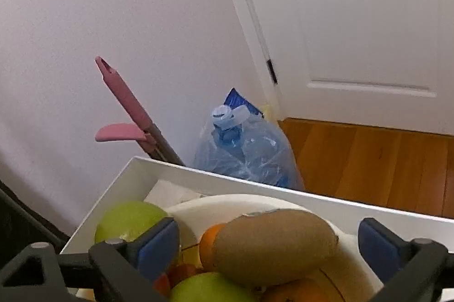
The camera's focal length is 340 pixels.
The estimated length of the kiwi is 6.3 cm.
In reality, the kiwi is 3.7 cm wide.
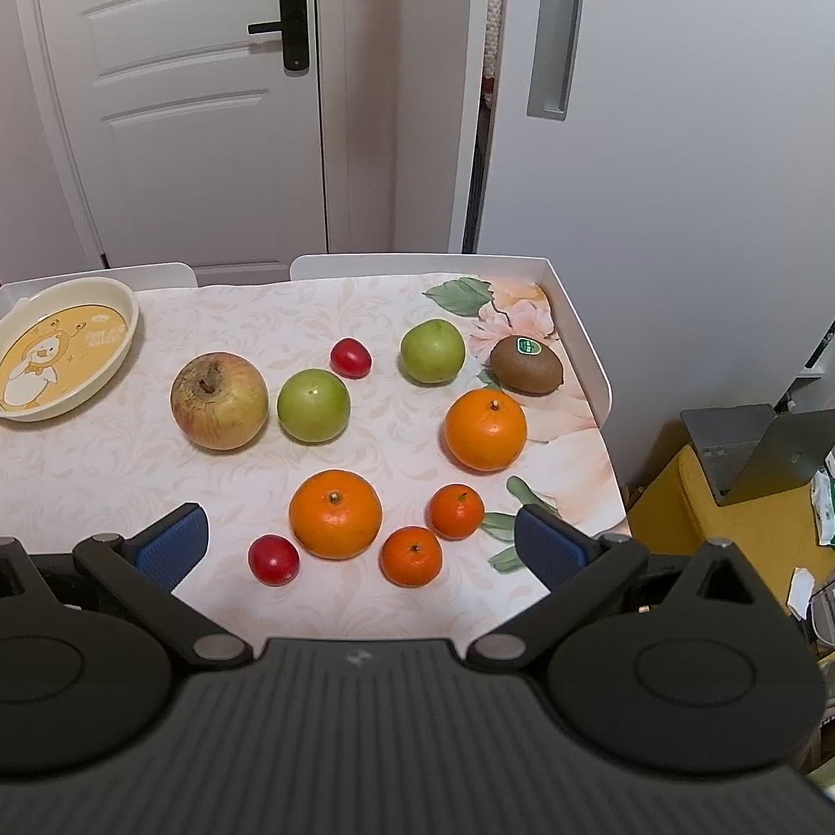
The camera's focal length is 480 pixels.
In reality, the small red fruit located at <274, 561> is 3.2 cm wide.
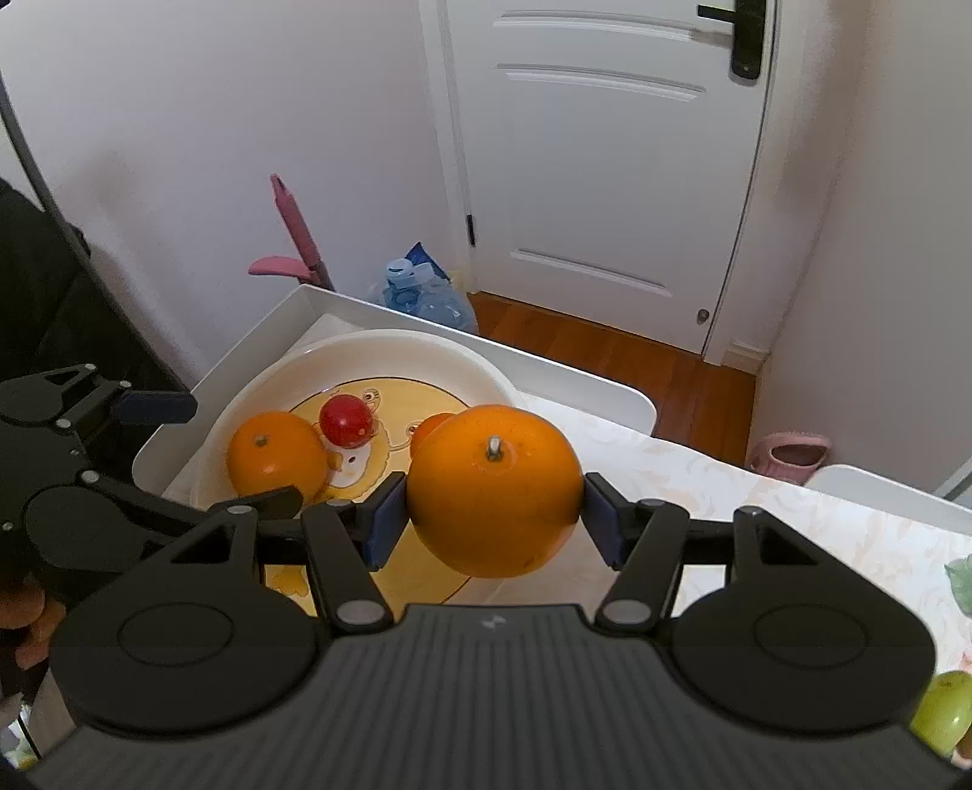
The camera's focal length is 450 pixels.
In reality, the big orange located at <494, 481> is 5.0 cm wide.
